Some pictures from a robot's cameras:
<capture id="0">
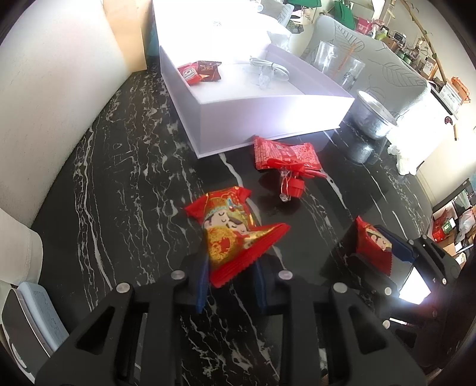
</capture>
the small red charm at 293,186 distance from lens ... 5.7 inches
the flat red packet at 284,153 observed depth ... 6.8 inches
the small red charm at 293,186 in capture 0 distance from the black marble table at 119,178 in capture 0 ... 6.1 inches
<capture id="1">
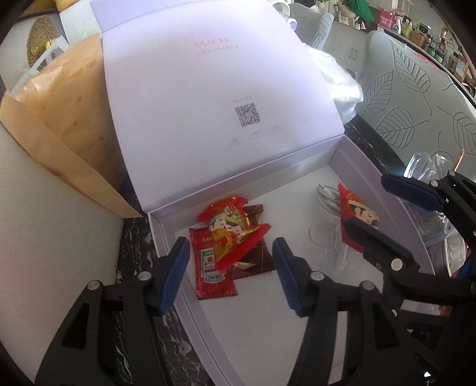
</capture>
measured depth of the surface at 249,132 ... 6.0 inches
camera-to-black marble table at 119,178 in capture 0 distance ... 5.8 inches
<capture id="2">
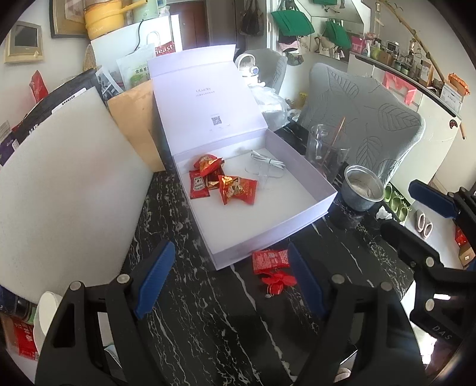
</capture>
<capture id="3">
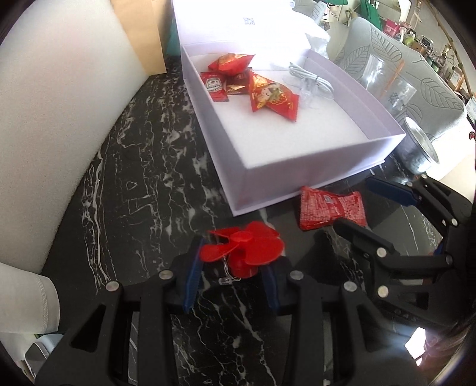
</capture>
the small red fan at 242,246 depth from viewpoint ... 3.9 inches
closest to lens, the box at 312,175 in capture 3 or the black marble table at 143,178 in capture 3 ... The box
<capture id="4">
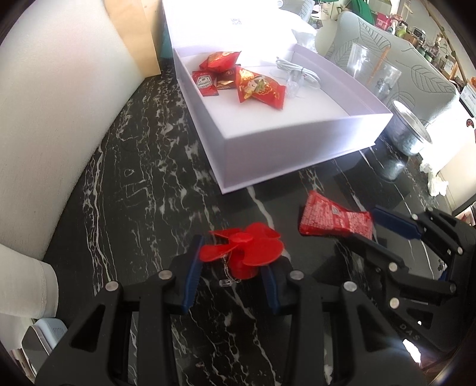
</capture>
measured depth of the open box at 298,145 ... 5.1 inches
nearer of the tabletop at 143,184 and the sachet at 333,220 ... The sachet
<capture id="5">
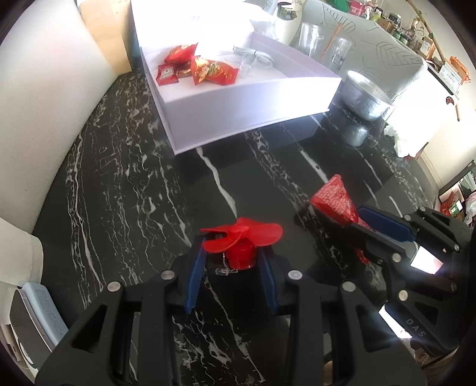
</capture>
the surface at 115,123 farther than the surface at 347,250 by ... 2.2 inches
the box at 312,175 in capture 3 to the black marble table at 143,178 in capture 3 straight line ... 5.6 inches
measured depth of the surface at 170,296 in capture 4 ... 2.6 inches
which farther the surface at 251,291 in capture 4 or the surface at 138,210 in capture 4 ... The surface at 138,210 in capture 4
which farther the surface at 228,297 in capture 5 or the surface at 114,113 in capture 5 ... The surface at 114,113 in capture 5
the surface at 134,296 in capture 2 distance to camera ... 2.4 inches
